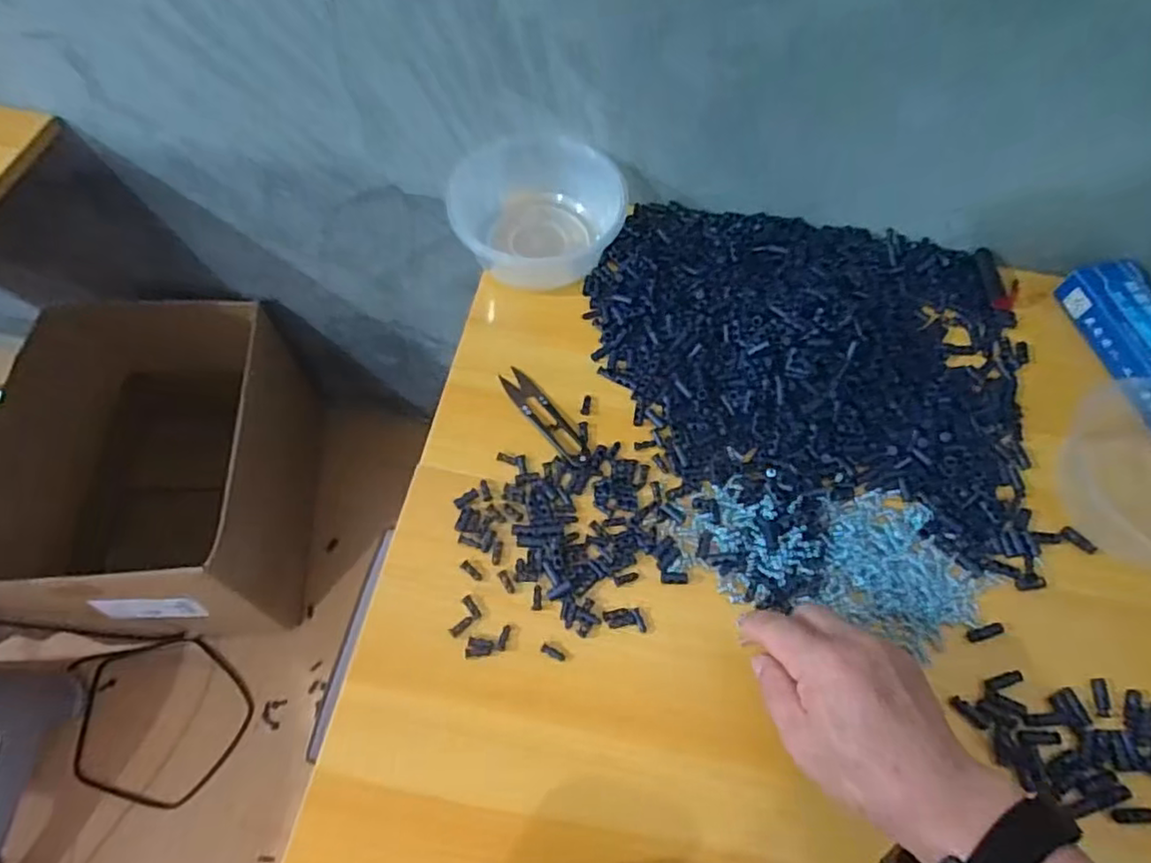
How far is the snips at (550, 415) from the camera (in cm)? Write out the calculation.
Edge pixels: (511, 369), (589, 454)
Actual size ~ 8.7 cm
Apparent size = sqrt((589 - 511)**2 + (454 - 369)**2) = 115 px
Focal length ~ 660 px
Distance = focal length * actual size / apparent size = 660 * 8.7 / 115 = 49.9 cm
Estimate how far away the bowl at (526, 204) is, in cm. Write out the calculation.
Edge pixels: (446, 212), (627, 212)
Actual size ~ 15.2 cm
Apparent size = 627 - 446 = 181 px
Distance = focal length * actual size / apparent size = 660 * 15.2 / 181 = 55.4 cm
